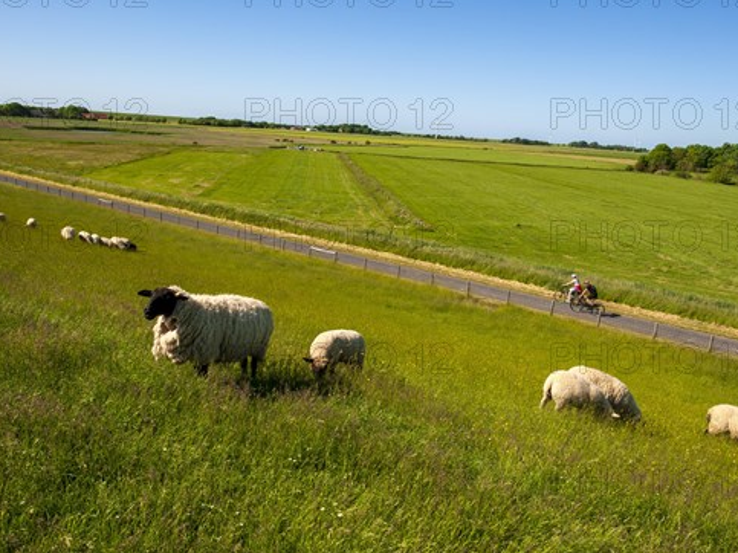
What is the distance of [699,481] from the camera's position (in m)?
8.71

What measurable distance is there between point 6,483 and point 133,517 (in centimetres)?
125

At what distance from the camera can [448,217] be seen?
2895 inches

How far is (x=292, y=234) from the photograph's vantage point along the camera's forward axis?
5516 cm

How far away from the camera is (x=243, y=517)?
201 inches

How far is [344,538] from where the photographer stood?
498cm

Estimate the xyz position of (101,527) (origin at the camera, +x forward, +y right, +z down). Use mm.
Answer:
(4812, -2252, 2123)

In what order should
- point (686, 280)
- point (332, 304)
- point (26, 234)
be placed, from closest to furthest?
point (332, 304)
point (26, 234)
point (686, 280)

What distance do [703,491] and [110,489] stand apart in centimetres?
791

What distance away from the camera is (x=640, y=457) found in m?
9.58

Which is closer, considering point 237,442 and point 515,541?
point 515,541

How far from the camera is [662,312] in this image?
37.3m

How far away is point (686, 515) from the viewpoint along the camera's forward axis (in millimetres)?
6797

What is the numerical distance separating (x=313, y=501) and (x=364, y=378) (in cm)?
688

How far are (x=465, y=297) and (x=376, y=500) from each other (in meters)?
30.6

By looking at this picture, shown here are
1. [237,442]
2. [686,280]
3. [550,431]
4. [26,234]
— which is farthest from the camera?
[686,280]

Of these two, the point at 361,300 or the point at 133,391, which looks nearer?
the point at 133,391

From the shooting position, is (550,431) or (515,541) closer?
(515,541)

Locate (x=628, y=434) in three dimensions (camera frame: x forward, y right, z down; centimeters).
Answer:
(1280, 609, 371)

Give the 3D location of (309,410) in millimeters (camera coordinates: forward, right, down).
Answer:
(8037, -848, 1917)

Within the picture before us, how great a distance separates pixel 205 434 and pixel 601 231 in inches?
2940

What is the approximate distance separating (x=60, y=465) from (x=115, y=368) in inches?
124

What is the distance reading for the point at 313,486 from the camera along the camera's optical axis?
5.87 meters
